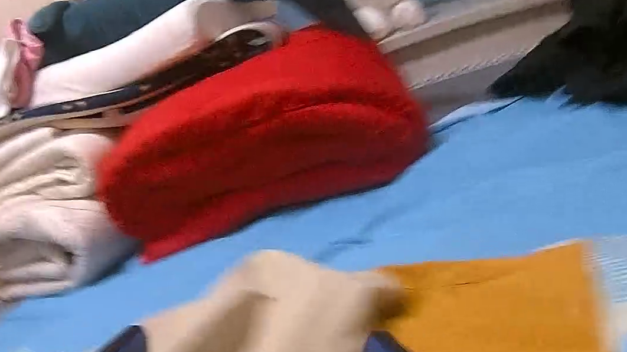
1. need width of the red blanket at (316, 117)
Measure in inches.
9.5 inches
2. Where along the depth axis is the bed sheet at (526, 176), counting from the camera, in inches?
18.5 inches
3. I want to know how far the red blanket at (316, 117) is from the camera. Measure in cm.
60.5 centimeters
